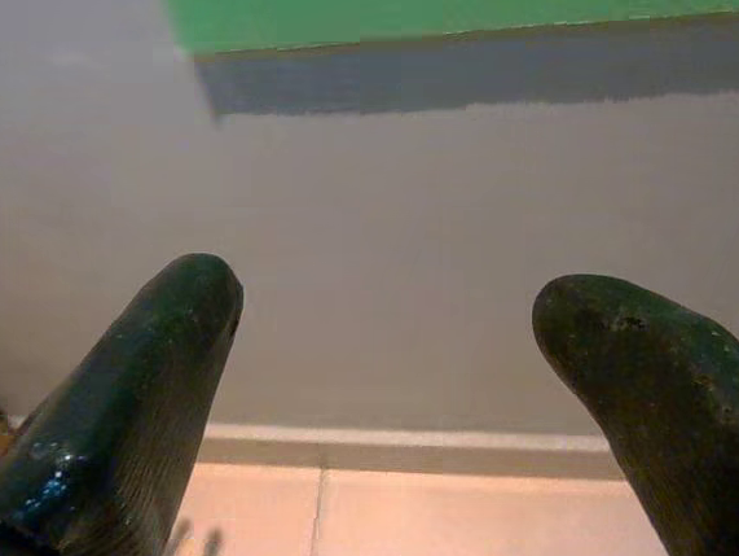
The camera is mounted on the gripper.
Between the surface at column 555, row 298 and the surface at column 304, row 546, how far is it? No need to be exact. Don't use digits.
Seventy-three centimetres.

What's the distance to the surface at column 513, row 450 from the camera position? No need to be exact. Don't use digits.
Seventy-one centimetres.

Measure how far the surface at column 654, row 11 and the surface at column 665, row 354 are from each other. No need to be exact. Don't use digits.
Twenty-nine centimetres.

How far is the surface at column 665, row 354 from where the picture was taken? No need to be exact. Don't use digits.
Seven centimetres.

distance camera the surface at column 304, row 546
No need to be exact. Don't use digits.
Seventy-two centimetres.

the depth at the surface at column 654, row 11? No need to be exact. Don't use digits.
Twenty-eight centimetres.

